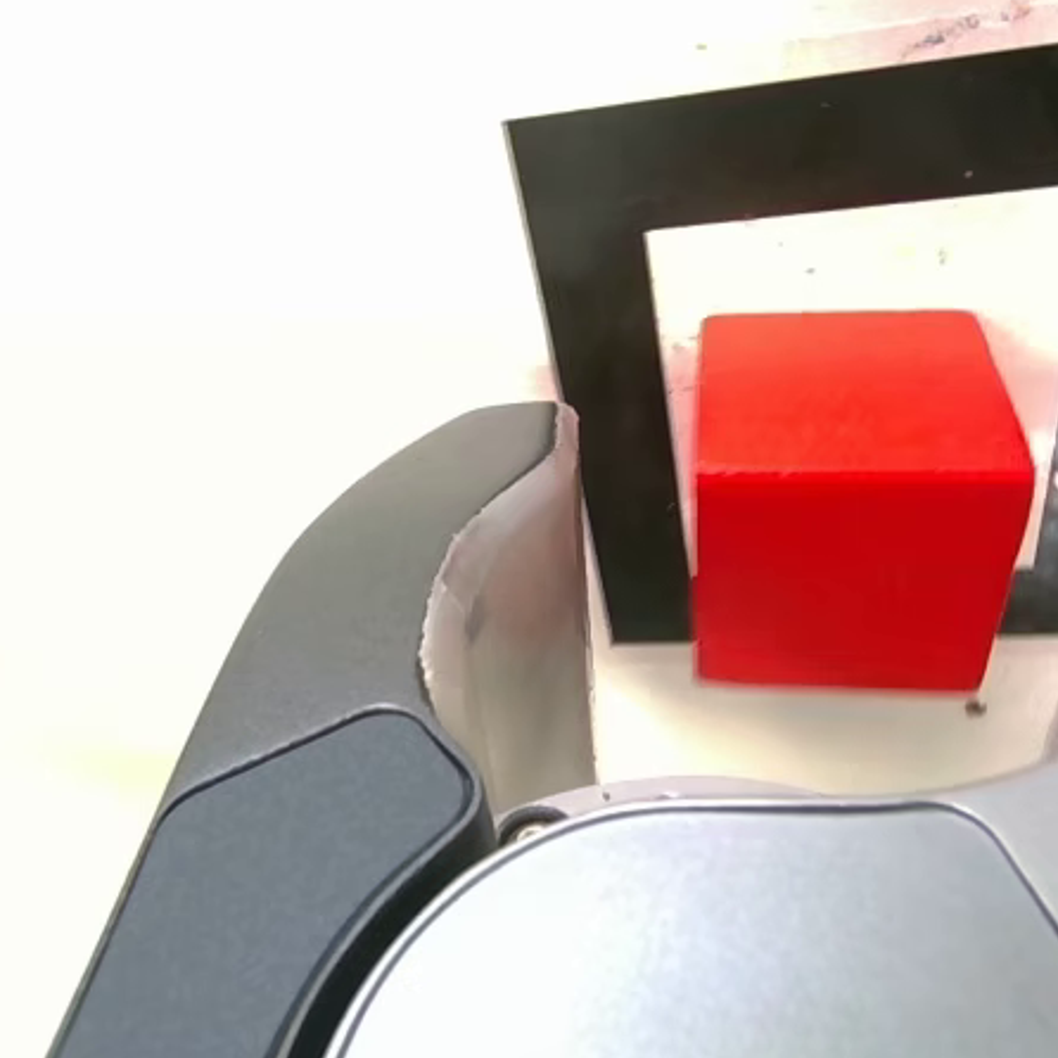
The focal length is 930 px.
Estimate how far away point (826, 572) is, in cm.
11.7
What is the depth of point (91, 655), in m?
0.222
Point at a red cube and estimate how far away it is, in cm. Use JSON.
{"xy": [862, 449], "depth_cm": 11.3}
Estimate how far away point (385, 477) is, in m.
0.101
